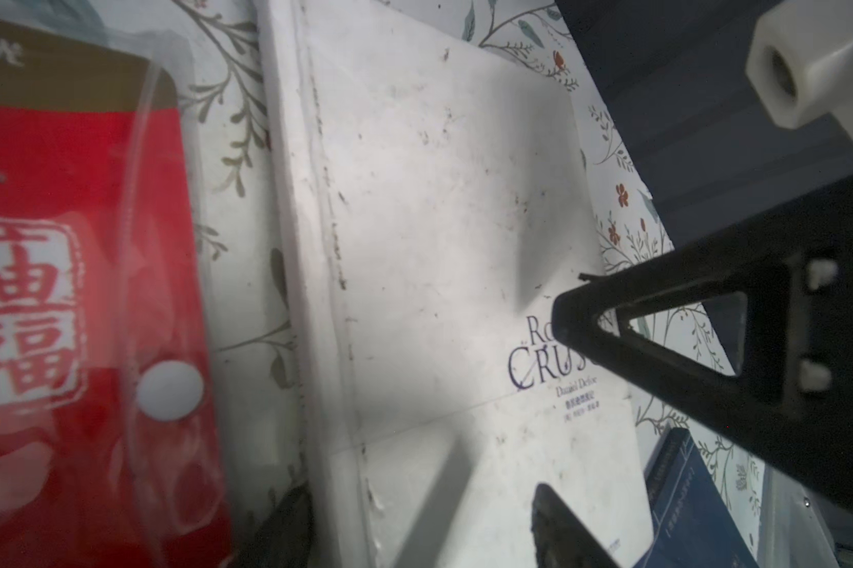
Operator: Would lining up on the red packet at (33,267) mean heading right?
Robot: no
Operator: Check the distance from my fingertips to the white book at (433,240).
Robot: 7.7 cm
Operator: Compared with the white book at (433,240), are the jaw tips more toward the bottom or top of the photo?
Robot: bottom
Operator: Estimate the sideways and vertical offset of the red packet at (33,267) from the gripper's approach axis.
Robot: left: 7.7 cm / up: 6.3 cm
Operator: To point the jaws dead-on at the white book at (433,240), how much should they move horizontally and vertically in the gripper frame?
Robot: right: 0.6 cm / up: 5.4 cm
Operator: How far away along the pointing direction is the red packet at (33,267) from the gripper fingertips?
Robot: 0.5 cm
